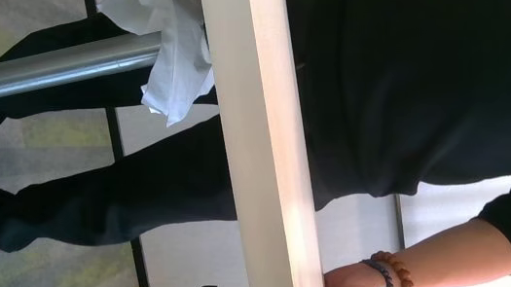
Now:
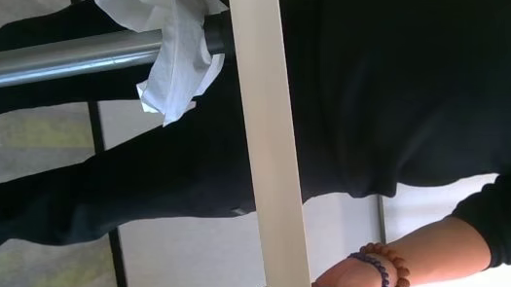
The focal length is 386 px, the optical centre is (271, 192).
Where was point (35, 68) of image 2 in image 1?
[70, 70]
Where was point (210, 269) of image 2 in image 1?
[229, 262]
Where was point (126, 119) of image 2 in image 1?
[141, 116]
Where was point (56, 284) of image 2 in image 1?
[81, 280]
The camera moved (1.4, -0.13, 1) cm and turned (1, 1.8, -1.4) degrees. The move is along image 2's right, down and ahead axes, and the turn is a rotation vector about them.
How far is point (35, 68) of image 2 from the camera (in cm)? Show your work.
In image 1: (70, 70)
Lens distortion: small
With the camera's turn undone = (70, 70) rotated by (-1, -1.8, 1.4) degrees = (59, 70)
Parallax in x = 59 − 35 = 24 px
Pixels from centre = 59 − 271 = -212 px
Depth = (focal length × move right − pixels from centre × move ahead) ÷ parallax = (386 × 1.4 − (-212) × 1) ÷ 24 = (540.4 − (-212)) ÷ 24 = 752.4 ÷ 24 = 31.3 cm
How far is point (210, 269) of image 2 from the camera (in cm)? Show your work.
In image 1: (229, 262)
Lens distortion: small
With the camera's turn undone = (229, 262) rotated by (-1, -1.8, 1.4) degrees = (215, 268)
Parallax in x = 215 − 210 = 5 px, too small to triangulate
Estimated depth ≈ 139.2 cm
